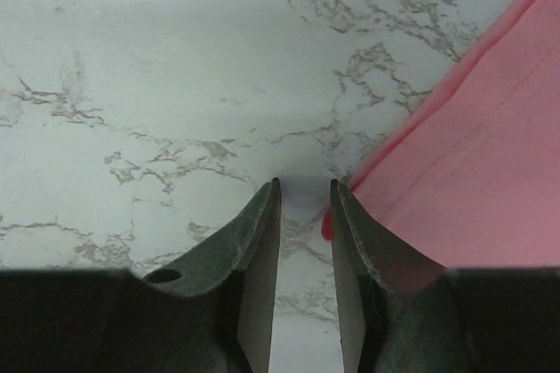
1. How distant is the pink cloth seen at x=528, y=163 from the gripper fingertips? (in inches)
Estimated at 3.3 inches.
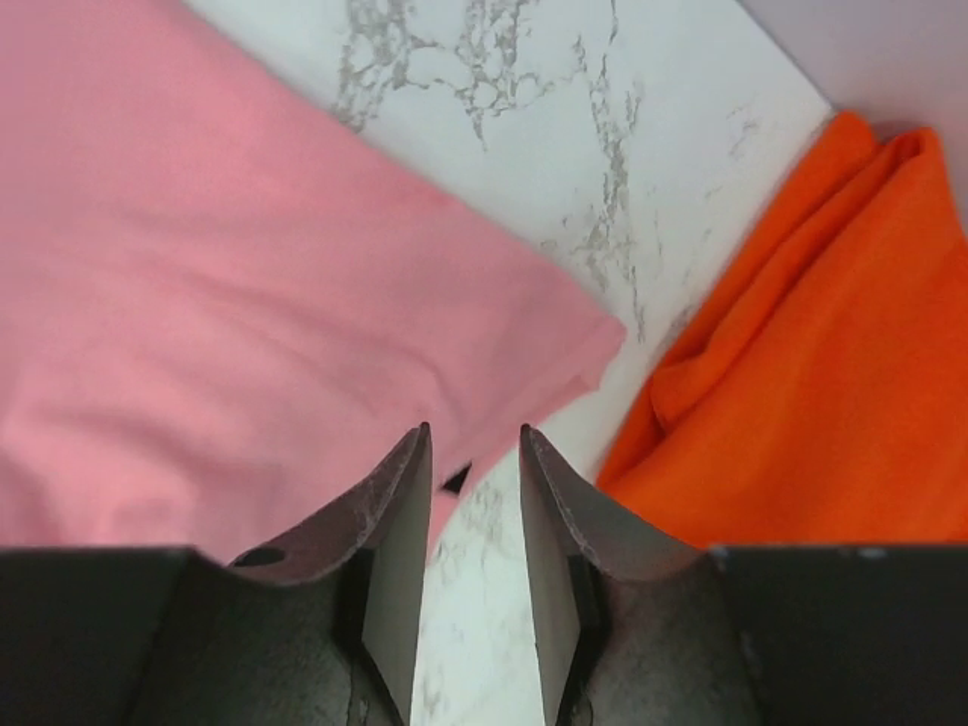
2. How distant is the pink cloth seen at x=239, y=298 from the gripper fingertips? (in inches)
Estimated at 4.1 inches.
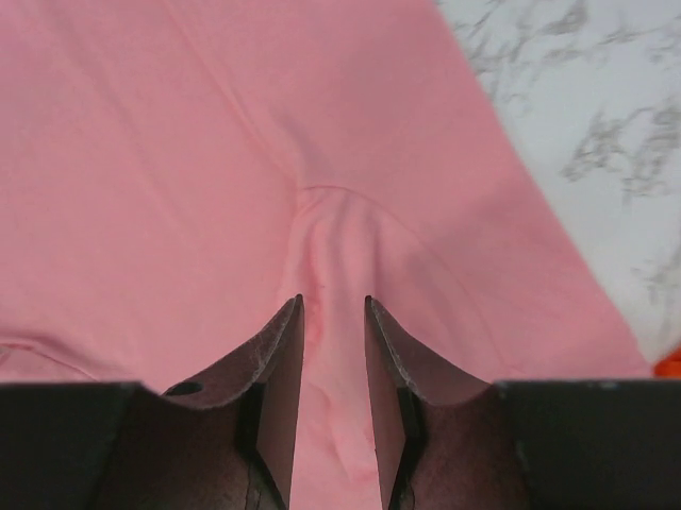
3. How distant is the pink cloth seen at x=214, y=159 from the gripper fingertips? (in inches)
Estimated at 5.3 inches.
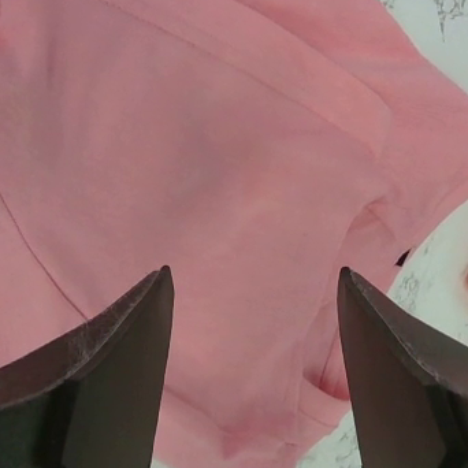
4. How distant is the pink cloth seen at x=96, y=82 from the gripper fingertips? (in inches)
Estimated at 4.1 inches.
